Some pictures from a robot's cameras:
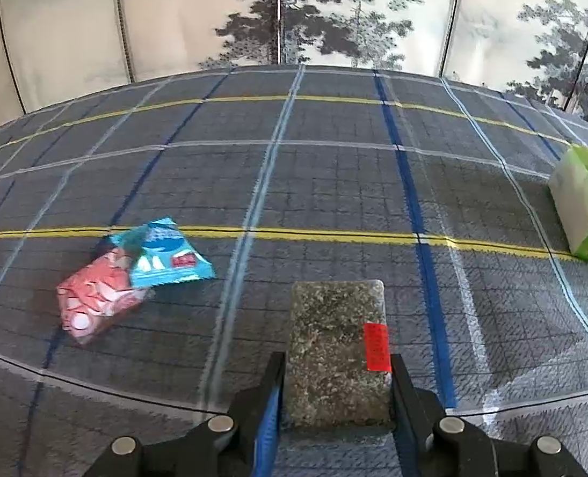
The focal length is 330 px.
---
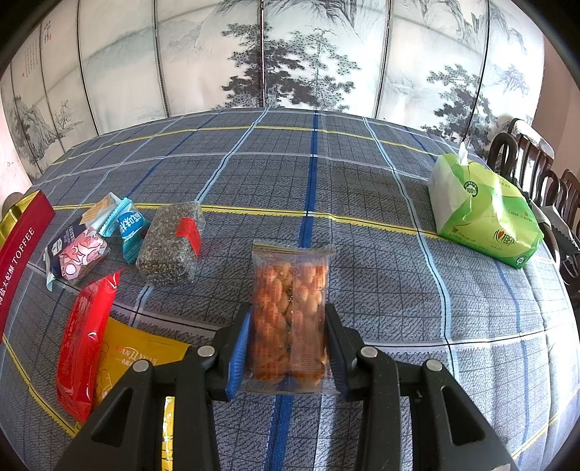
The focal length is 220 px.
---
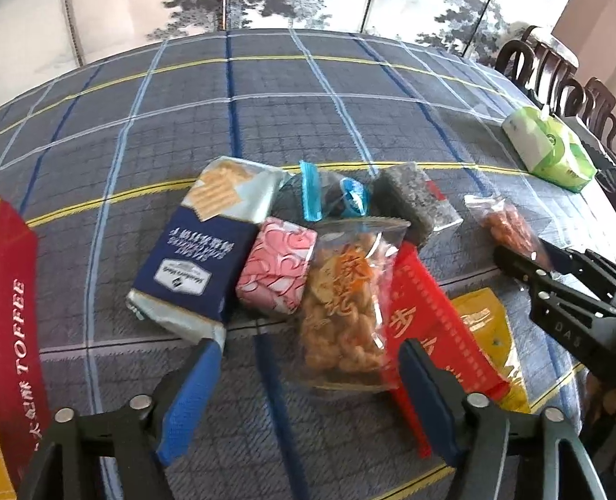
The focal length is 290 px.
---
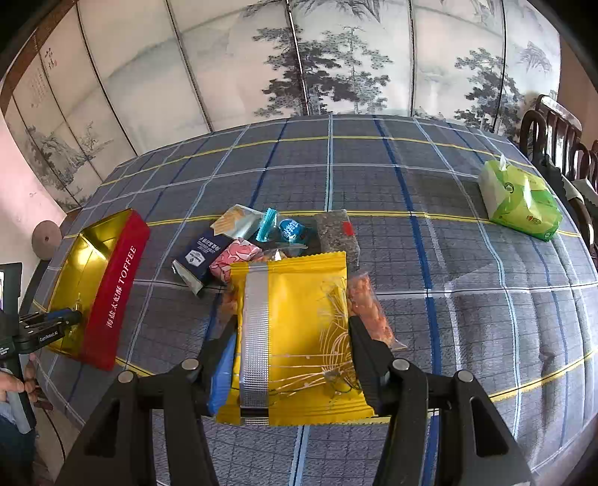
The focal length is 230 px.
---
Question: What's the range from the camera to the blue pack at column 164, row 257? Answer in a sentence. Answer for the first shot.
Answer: The distance from the camera to the blue pack at column 164, row 257 is 158 millimeters.

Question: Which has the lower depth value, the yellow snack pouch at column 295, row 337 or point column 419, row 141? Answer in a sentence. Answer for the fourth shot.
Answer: Out of the yellow snack pouch at column 295, row 337 and point column 419, row 141, closest to the camera is the yellow snack pouch at column 295, row 337.

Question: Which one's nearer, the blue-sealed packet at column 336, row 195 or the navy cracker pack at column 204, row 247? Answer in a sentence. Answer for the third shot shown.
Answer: Between the blue-sealed packet at column 336, row 195 and the navy cracker pack at column 204, row 247, the lens is nearest to the navy cracker pack.

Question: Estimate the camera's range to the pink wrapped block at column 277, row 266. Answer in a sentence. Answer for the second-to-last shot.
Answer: The distance between the lens and the pink wrapped block at column 277, row 266 is 140 millimeters.

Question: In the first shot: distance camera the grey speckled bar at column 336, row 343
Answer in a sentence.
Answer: The depth of the grey speckled bar at column 336, row 343 is 102 millimeters.

